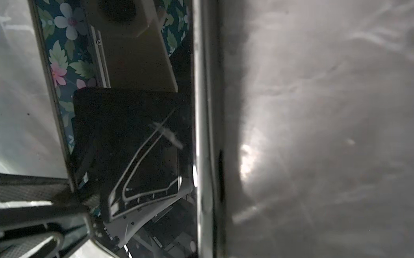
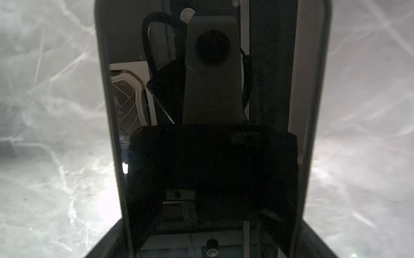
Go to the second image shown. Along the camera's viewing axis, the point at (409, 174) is 0.14 m out.
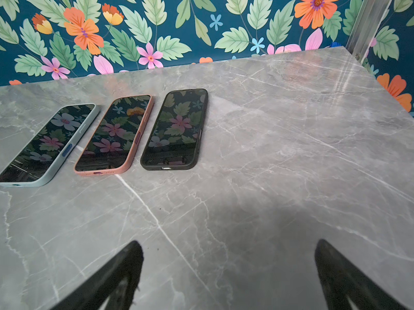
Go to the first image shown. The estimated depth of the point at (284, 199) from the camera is 0.08 m.
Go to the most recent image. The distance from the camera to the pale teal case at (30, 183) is 0.24 m.
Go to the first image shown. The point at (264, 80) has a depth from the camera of 0.07 m.
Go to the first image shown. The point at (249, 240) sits 0.09 m from the camera.
